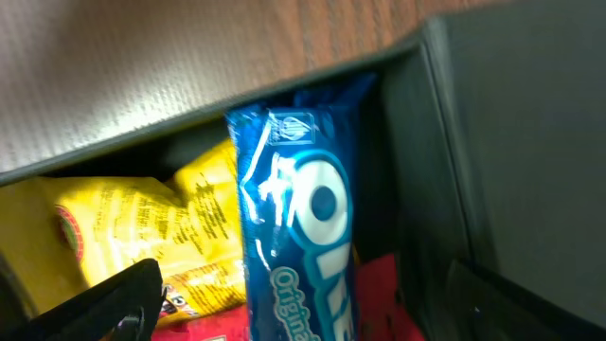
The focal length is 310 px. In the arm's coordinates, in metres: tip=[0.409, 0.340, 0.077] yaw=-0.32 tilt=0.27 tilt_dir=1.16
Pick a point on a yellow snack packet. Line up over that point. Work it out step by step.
Yellow snack packet: at (133, 219)
Going straight down, the gripper lands at: (299, 275)
Error right in the picture ~ -0.071 m
Error up in the picture ~ 0.007 m
Picture right, in the arm's axes = (cos(yaw), sin(yaw)) = (cos(-0.32), sin(-0.32)) = (0.949, -0.315)
Picture up, in the arm's axes = (-sin(yaw), cos(yaw)) = (0.315, 0.949)
Move = error right * picture right + error up * picture up = -0.071 * (0.949, -0.315) + 0.007 * (0.315, 0.949) = (-0.065, 0.029) m
Goal = tip + move = (0.409, 0.340) + (-0.065, 0.029) = (0.344, 0.369) m
Distance to move = sqrt((-0.065)**2 + 0.029**2) = 0.071 m
Lined up before moving (within 0.02 m)? 0.071 >= 0.02, so no
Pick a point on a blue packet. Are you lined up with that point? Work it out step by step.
Blue packet: at (291, 131)
Going straight down, the gripper lands at: (299, 275)
Error right in the picture ~ -0.002 m
Error up in the picture ~ 0.046 m
Picture right, in the arm's axes = (cos(yaw), sin(yaw)) = (cos(-0.32), sin(-0.32)) = (0.949, -0.315)
Picture up, in the arm's axes = (-sin(yaw), cos(yaw)) = (0.315, 0.949)
Move = error right * picture right + error up * picture up = -0.002 * (0.949, -0.315) + 0.046 * (0.315, 0.949) = (0.013, 0.044) m
Goal = tip + move = (0.409, 0.340) + (0.013, 0.044) = (0.422, 0.384) m
Distance to move = sqrt(0.013**2 + 0.044**2) = 0.046 m
Lined up (within 0.02 m)? 0.046 >= 0.02, so no
